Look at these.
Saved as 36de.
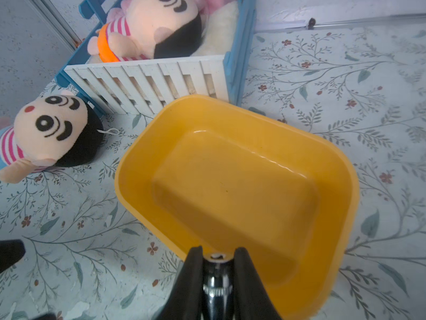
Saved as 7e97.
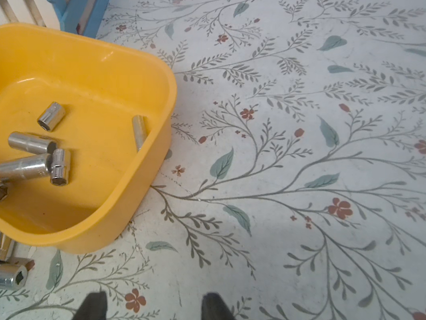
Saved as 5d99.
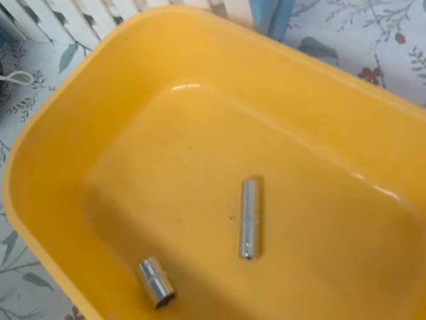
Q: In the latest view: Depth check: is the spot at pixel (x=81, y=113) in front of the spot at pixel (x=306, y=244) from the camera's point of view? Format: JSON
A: {"value": false}
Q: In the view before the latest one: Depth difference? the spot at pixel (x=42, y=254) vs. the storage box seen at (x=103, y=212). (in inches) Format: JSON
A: {"value_in": 1.9}
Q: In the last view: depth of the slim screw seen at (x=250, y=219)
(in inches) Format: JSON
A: {"value_in": 9.3}
